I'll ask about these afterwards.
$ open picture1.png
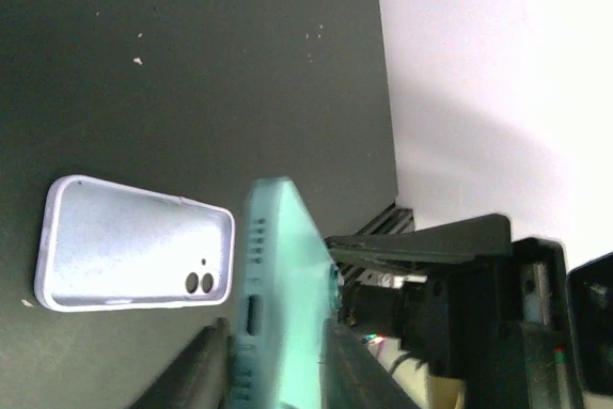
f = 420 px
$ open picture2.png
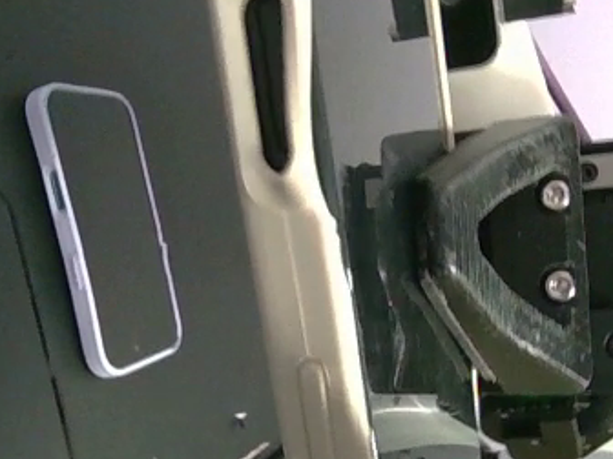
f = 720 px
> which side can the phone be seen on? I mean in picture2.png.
Left
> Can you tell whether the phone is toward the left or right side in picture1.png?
Left
